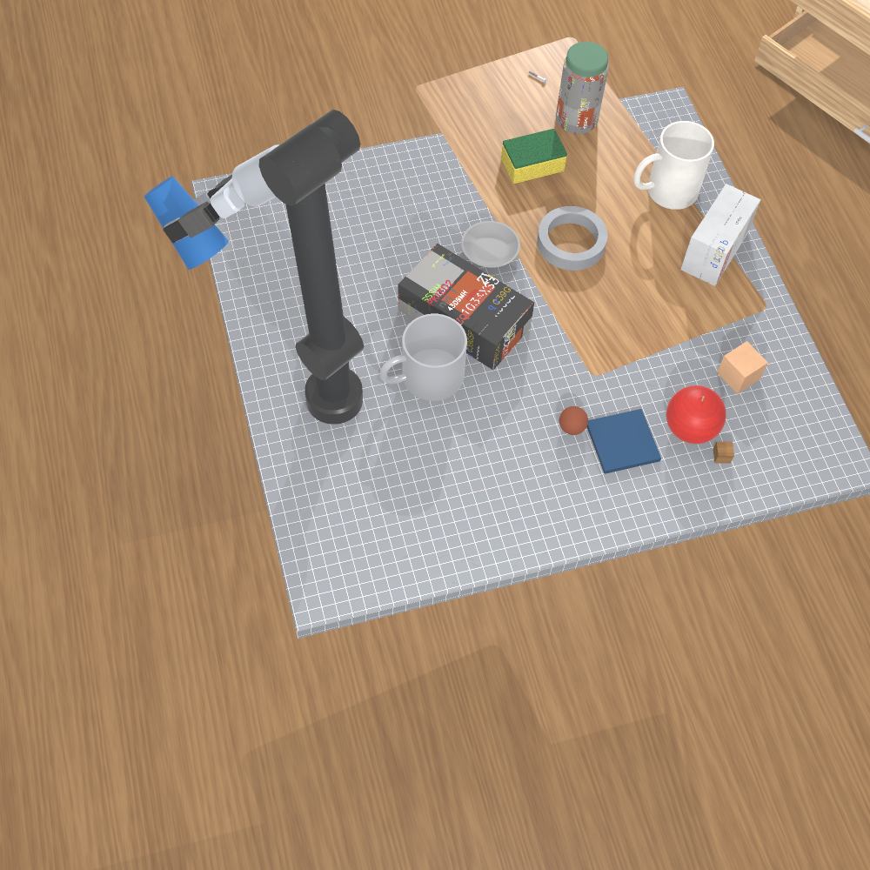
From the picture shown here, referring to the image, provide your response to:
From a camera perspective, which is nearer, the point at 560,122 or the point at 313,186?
the point at 313,186

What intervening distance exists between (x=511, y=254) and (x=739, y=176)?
124.7 cm

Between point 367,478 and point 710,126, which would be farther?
point 710,126

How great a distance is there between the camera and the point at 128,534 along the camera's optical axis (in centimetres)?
238.5

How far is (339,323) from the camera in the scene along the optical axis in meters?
1.529

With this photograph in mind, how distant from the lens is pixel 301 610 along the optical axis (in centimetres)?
155.7

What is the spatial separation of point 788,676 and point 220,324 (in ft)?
4.465

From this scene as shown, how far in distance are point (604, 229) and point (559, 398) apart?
29.5cm

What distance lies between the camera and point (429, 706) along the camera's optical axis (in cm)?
223.1

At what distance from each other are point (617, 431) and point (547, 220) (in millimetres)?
367

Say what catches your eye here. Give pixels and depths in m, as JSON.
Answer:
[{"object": "box", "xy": [719, 234], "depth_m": 1.772}, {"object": "cube", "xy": [742, 367], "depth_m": 1.702}]

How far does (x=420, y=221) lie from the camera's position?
6.139ft

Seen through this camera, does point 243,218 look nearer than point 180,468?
Yes

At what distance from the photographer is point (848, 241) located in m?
2.786

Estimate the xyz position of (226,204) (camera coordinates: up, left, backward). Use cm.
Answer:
(29.9, 27.0, -158.5)

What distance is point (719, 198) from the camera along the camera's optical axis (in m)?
1.805

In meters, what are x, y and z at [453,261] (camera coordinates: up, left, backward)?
(0.249, -0.027, -1.754)

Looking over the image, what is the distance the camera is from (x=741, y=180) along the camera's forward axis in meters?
2.867
